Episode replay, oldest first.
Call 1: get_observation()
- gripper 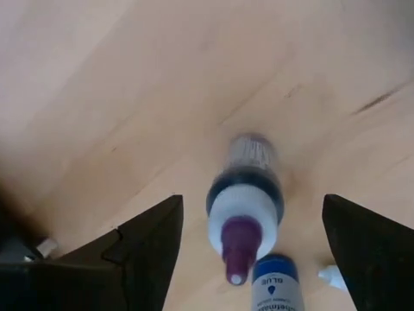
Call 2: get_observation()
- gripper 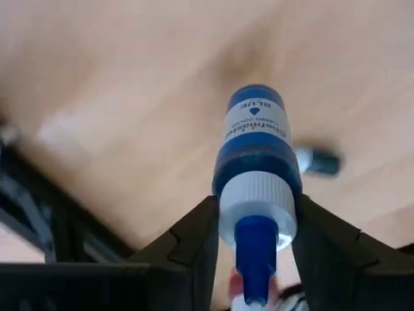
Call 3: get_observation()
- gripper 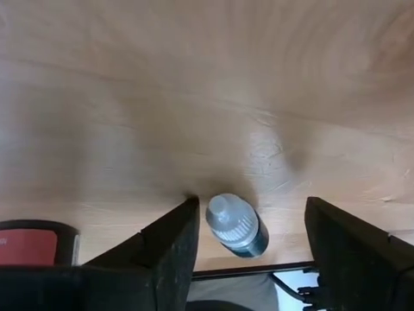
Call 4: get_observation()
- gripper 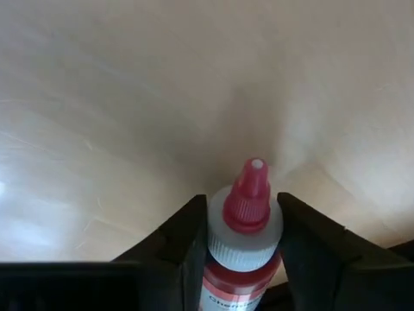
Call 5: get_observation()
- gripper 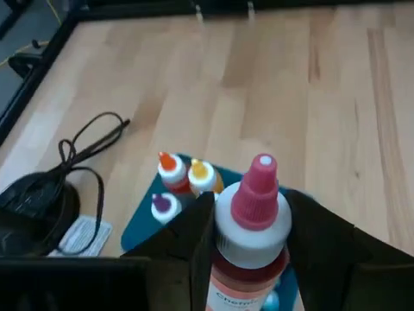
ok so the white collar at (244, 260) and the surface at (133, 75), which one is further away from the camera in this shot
the surface at (133, 75)
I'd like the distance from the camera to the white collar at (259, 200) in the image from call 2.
~9.2 cm
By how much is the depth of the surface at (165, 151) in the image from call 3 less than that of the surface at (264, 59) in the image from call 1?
9.7 cm
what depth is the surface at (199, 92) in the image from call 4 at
~8.9 cm
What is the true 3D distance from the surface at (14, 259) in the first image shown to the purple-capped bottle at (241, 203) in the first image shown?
~22.6 cm
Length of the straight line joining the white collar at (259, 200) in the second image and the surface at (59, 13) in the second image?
~19.8 cm
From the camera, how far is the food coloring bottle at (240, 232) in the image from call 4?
~8.8 cm
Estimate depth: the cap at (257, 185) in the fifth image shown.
~8.2 cm
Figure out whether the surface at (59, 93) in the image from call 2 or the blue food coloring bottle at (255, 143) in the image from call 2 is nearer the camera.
the blue food coloring bottle at (255, 143) in the image from call 2
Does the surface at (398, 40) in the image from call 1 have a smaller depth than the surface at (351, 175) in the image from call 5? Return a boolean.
true
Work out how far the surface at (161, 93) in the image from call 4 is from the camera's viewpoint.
~8.9 cm
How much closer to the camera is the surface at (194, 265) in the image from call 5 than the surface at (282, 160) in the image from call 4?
4.7 cm
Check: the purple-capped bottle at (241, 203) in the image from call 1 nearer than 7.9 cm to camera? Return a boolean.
false
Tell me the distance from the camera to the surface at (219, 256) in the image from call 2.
~30.3 cm
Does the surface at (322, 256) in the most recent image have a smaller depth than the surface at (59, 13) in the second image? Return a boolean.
true
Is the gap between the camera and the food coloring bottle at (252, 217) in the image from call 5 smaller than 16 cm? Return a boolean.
true
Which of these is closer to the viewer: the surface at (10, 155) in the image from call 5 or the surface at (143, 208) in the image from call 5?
the surface at (143, 208) in the image from call 5
